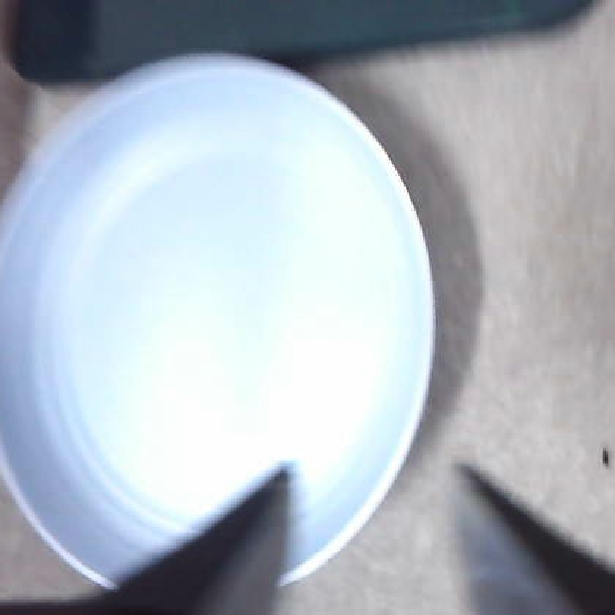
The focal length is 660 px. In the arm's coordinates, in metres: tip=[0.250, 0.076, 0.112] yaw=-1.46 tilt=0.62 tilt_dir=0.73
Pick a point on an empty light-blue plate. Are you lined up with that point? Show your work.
Empty light-blue plate: pixel (202, 309)
Where the gripper would land if it went straight down: (495, 474)
Error right in the picture: about -0.117 m
Error up in the picture: about 0.060 m
Picture right, in the arm's axes = (cos(yaw), sin(yaw)) = (cos(-1.46), sin(-1.46)) = (0.111, -0.994)
Picture up, in the arm's axes = (-sin(yaw), cos(yaw)) = (0.994, 0.111)
Move = error right * picture right + error up * picture up = -0.117 * (0.111, -0.994) + 0.060 * (0.994, 0.111) = (0.047, 0.123) m
New position = tip + move = (0.250, 0.076) + (0.047, 0.123) = (0.297, 0.199) m
Distance to move = sqrt(0.047^2 + 0.123^2) = 0.132 m
Lined up (within 0.02 m)? 0.132 >= 0.02, so no
